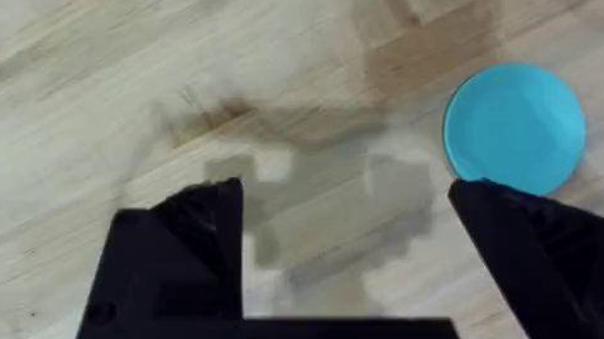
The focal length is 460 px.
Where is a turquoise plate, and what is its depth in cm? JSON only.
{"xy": [514, 128], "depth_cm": 38.6}
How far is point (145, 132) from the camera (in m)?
0.403
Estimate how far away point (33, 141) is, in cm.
40.7
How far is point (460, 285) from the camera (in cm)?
39.3
